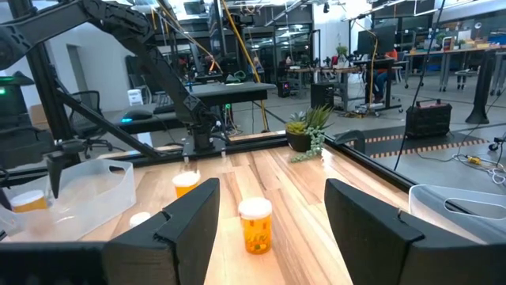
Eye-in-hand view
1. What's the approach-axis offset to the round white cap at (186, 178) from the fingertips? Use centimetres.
32 cm in the pointing direction.
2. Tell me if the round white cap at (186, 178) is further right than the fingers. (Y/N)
N
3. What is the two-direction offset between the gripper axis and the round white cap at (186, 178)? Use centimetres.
The gripper should go 13 cm to the left and 17 cm down.
